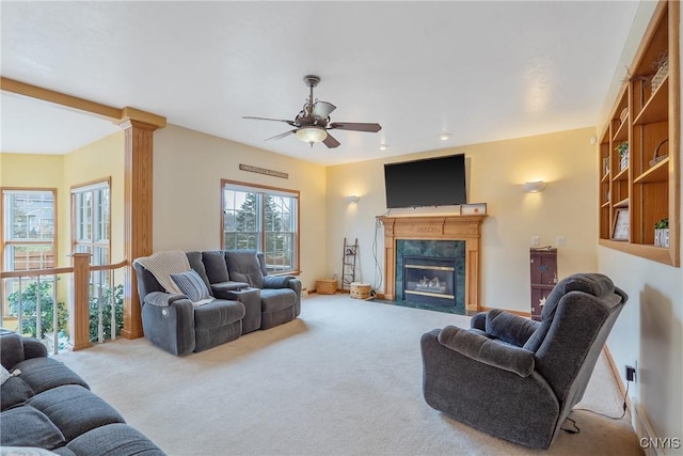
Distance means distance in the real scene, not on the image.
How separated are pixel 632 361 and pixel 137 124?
5.13 metres

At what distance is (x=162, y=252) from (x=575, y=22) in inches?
172

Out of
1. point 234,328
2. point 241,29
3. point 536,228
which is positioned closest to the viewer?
point 241,29

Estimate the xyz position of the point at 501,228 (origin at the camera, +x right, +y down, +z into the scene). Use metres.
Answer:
(2.40, 0.00, 5.00)

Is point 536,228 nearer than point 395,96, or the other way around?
point 395,96

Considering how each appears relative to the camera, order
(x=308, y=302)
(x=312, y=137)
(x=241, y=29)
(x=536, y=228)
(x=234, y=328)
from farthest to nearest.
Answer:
(x=308, y=302) > (x=536, y=228) > (x=234, y=328) > (x=312, y=137) > (x=241, y=29)

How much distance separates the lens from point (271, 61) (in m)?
2.67

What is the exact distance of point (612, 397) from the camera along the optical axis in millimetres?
2531

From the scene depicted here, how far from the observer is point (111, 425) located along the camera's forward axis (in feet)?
4.40

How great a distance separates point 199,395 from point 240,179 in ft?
11.1

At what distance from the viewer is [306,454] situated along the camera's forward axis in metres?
1.88

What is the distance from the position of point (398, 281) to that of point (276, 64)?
428 cm

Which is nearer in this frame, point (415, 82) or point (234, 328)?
point (415, 82)

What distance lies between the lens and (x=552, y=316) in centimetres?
189

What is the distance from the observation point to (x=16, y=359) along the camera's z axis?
1.88m

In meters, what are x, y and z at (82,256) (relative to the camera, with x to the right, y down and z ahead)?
(-2.76, 0.31, 3.54)

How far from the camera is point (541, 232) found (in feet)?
15.3

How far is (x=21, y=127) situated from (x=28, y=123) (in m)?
0.31

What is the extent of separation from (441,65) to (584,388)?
258 cm

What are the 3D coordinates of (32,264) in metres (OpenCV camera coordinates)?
(-5.48, 0.64, 5.89)

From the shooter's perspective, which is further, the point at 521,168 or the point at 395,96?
the point at 521,168

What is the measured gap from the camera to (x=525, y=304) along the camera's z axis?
15.6 ft

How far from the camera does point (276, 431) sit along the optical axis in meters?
2.08
